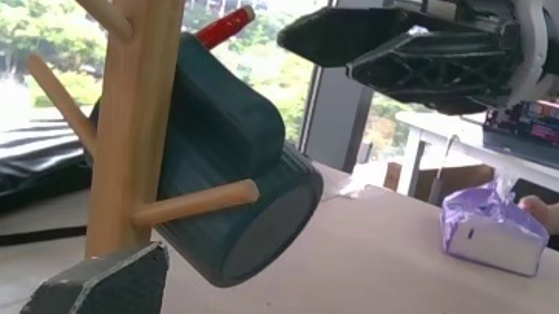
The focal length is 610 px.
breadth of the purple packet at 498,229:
11.0 cm
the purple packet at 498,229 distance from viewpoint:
61.9 cm
